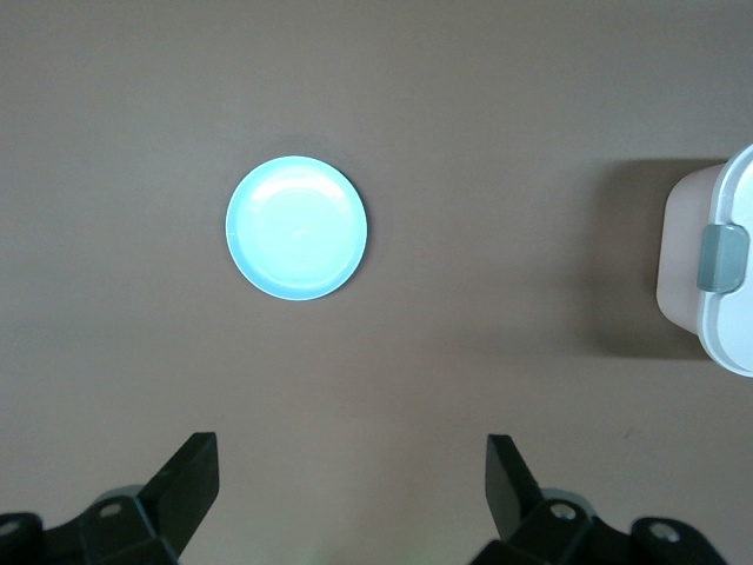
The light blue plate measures 7.2 inches across.
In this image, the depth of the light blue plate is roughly 23.5 inches.
